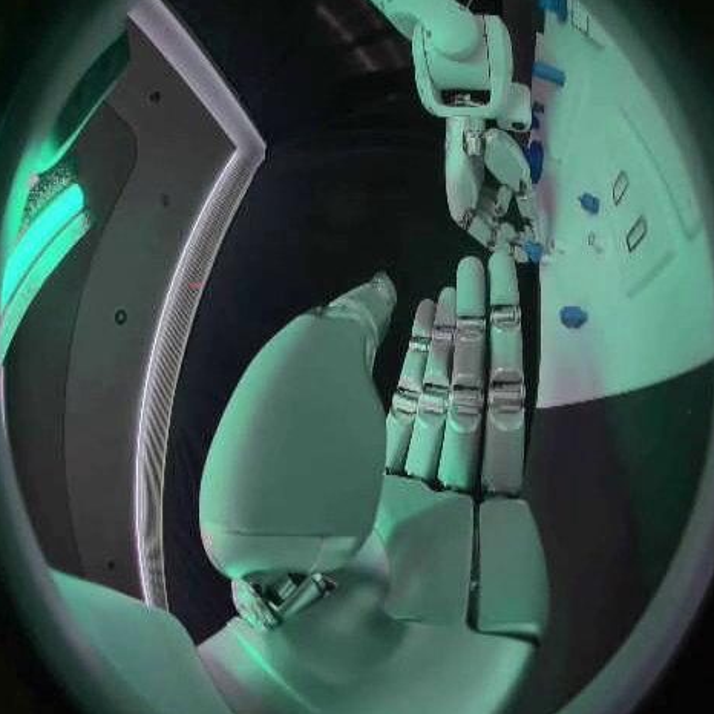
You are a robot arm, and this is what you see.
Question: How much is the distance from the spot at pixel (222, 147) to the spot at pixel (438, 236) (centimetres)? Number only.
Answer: 156.4

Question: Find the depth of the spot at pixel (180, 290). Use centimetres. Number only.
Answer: 96.3

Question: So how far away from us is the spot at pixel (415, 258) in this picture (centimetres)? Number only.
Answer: 67.0

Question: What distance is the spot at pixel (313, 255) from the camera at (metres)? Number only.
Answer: 0.822

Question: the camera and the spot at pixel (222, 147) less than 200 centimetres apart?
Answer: yes

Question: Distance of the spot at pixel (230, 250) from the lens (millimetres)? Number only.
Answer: 1067

